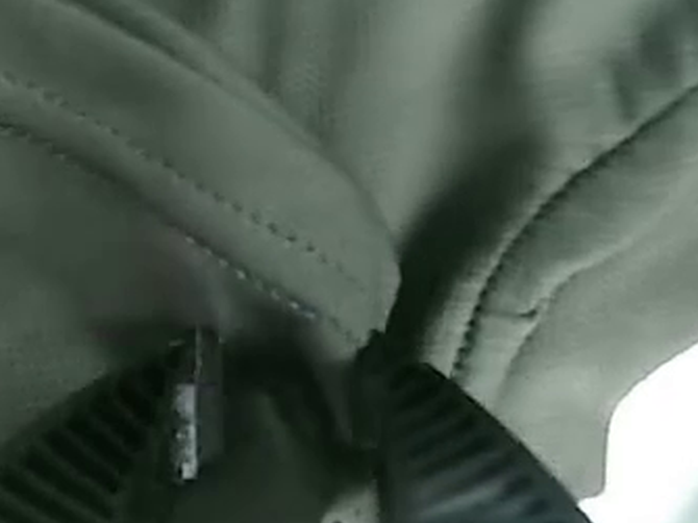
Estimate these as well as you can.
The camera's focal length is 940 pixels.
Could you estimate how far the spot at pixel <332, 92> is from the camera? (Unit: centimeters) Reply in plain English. The distance between the lens and the spot at pixel <332, 92> is 12.7 cm.
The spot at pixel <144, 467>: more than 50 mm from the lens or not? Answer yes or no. yes
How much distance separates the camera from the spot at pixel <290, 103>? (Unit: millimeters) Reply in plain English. In this image, the depth of the spot at pixel <290, 103> is roughly 127 mm.
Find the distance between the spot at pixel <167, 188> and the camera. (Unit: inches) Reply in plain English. The camera is separated from the spot at pixel <167, 188> by 4.9 in.
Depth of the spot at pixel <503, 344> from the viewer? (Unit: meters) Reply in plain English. In this image, the depth of the spot at pixel <503, 344> is roughly 0.139 m.
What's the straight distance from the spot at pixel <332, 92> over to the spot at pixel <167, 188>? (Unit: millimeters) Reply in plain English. The segment joining the spot at pixel <332, 92> and the spot at pixel <167, 188> has a length of 26 mm.
